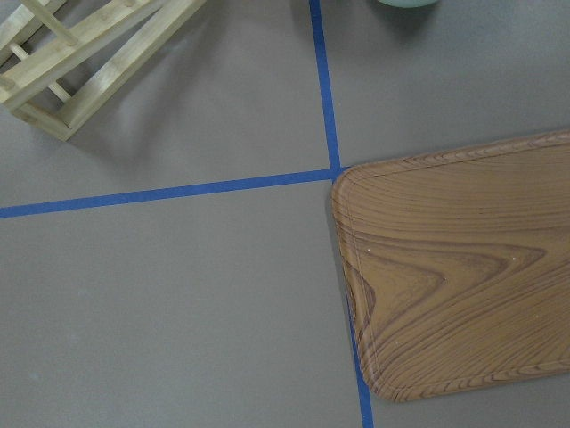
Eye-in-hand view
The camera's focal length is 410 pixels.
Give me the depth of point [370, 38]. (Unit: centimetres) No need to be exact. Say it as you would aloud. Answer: Forty centimetres.
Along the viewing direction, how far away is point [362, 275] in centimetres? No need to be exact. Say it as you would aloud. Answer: Thirty-eight centimetres.
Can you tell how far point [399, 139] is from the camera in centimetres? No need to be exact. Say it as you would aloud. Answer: Forty centimetres.
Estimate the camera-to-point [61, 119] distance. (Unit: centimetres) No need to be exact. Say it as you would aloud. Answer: Thirty-nine centimetres.
